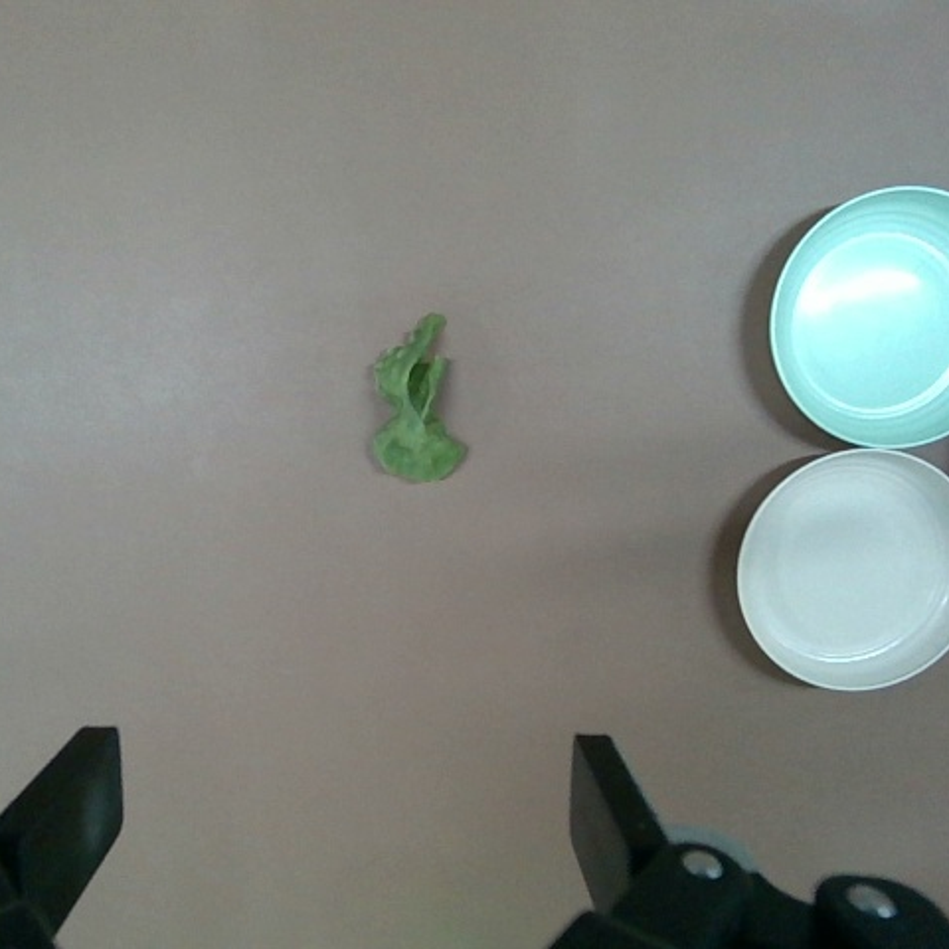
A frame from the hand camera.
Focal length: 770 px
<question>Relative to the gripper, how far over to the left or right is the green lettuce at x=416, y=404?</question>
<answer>right 0.025 m</answer>
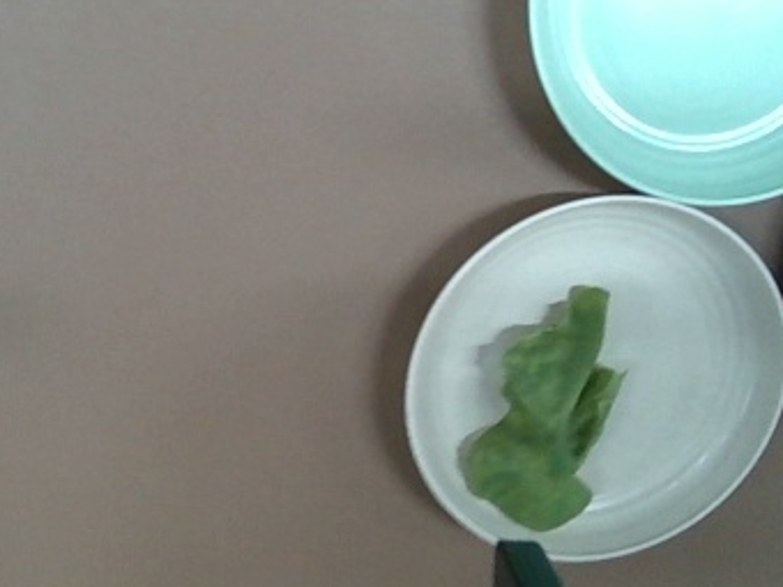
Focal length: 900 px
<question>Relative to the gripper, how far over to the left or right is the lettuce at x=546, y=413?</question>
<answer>right 0.134 m</answer>
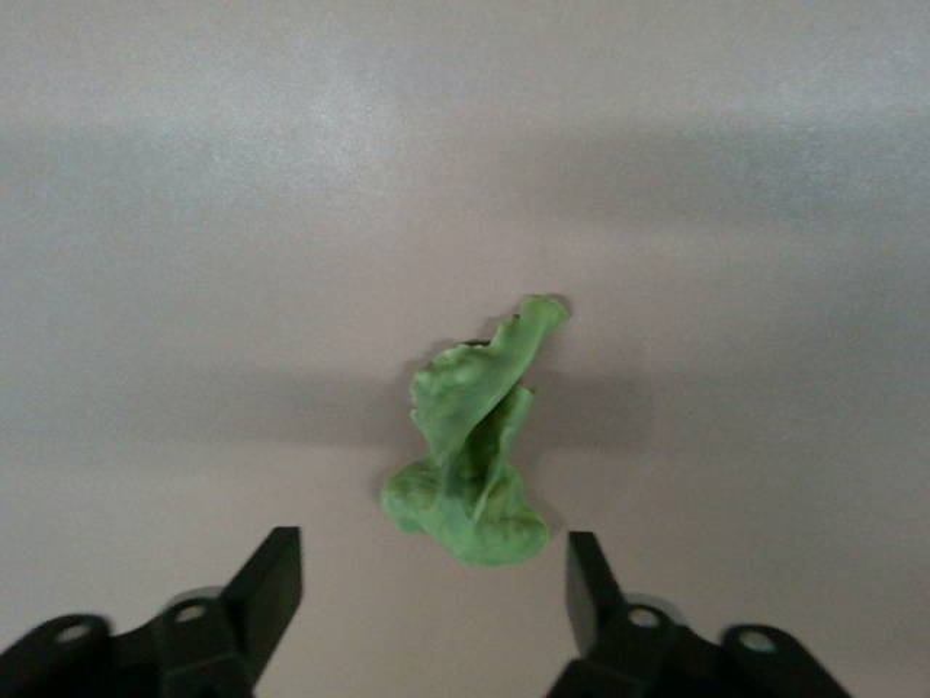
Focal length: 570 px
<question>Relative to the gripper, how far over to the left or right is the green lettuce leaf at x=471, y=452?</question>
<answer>right 0.011 m</answer>
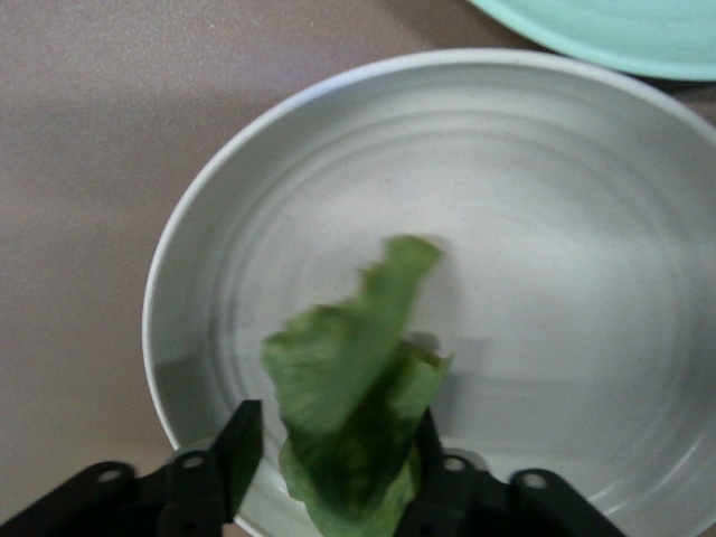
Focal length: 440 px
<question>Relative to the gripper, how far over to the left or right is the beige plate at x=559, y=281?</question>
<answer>right 0.074 m</answer>
